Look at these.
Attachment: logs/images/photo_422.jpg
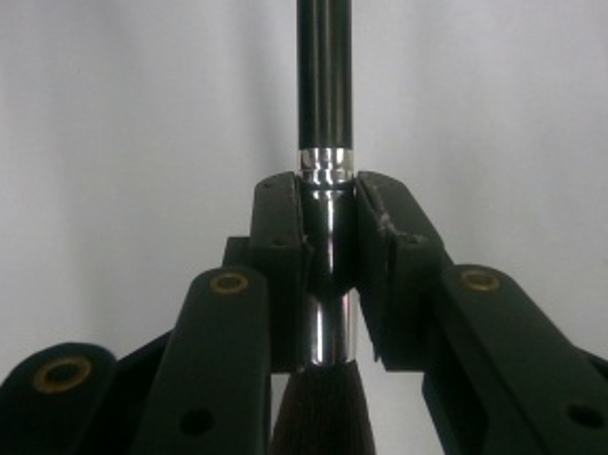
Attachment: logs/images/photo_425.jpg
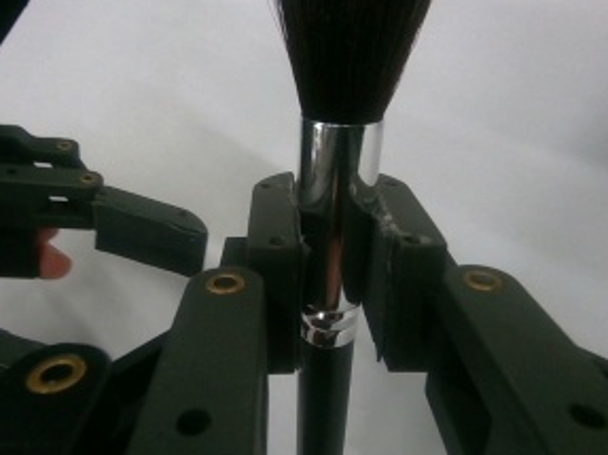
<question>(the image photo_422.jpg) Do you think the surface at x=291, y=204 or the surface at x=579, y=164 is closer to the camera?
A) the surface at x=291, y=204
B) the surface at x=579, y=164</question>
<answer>A)</answer>
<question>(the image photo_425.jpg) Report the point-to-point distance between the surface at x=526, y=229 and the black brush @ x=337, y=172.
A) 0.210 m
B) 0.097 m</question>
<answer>B)</answer>
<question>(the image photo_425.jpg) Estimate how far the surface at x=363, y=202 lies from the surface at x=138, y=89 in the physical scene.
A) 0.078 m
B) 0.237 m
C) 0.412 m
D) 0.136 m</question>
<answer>B)</answer>
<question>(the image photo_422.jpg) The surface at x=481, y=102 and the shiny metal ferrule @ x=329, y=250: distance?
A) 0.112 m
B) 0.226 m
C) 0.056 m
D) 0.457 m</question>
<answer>A)</answer>
